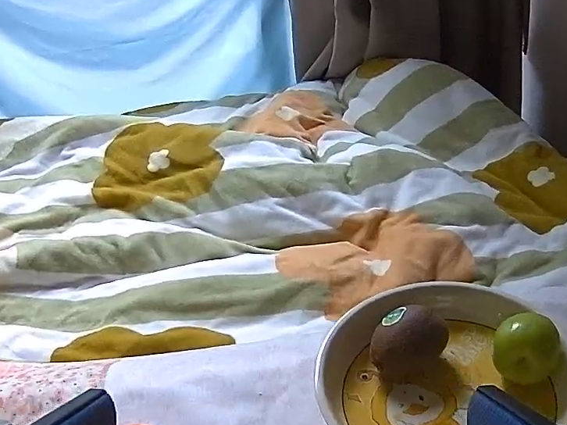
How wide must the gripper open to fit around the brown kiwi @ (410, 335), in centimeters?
Approx. 6.1cm.
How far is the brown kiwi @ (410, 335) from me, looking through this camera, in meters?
Approx. 0.420m.
